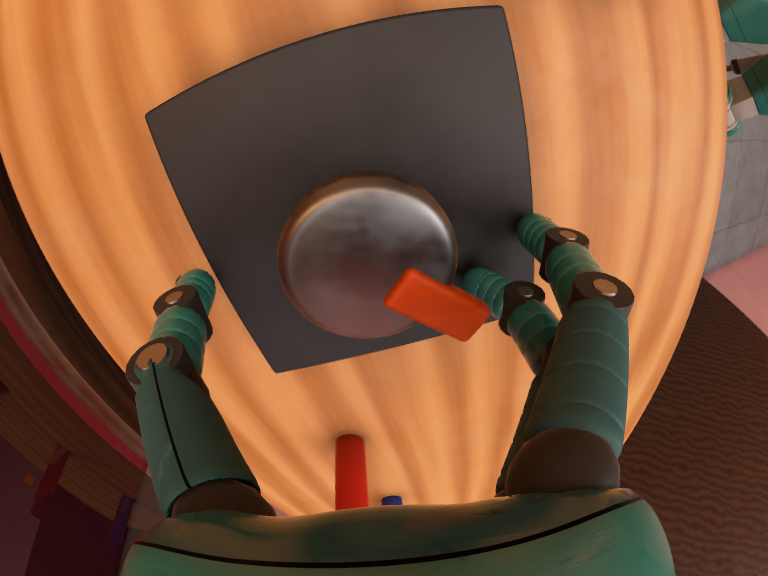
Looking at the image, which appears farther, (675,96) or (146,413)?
(675,96)

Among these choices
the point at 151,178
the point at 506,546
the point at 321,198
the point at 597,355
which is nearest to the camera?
the point at 506,546

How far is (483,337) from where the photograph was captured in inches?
8.26

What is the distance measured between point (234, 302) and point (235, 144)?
70 mm

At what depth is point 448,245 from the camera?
8.4cm

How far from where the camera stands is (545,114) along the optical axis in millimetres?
134

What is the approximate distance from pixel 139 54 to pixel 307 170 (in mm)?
116

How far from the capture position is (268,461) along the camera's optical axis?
28.0 centimetres

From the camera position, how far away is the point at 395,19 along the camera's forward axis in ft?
0.274

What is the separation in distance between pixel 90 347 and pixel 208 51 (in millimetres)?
1503

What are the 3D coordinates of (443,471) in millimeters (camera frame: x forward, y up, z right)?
(318, -202, 65)

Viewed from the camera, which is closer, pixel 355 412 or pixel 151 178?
pixel 151 178

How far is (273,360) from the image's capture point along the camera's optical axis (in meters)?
0.158

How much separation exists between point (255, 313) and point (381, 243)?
0.284ft

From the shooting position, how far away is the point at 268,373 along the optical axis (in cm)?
21.1

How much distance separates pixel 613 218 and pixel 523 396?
16.3 centimetres

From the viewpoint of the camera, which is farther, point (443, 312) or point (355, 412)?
point (355, 412)

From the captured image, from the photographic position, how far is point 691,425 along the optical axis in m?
0.655

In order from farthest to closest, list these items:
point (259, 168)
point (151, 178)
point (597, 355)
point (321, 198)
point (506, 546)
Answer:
point (151, 178), point (259, 168), point (321, 198), point (597, 355), point (506, 546)

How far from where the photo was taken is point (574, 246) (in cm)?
9.0

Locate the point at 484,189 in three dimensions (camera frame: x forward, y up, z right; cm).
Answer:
(12.0, 3.8, 3.9)

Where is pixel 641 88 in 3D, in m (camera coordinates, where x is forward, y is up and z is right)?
(0.123, 0.116, 0.150)

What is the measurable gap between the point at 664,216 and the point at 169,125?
0.953 ft
